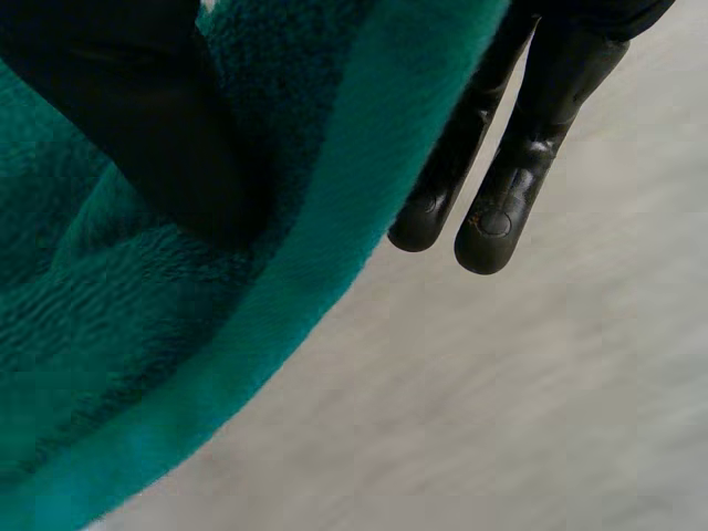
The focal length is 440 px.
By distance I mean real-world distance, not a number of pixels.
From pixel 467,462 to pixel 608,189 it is 36.3 centimetres.
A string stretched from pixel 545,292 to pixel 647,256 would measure 13.3 centimetres.
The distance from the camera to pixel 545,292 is 51.0 centimetres.
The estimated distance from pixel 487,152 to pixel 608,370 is 29.3 centimetres.
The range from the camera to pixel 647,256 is 51.7 centimetres.
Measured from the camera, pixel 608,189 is 51.8 centimetres away.
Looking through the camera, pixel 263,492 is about 49.2 centimetres away.
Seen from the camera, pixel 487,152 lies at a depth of 51.3 centimetres.
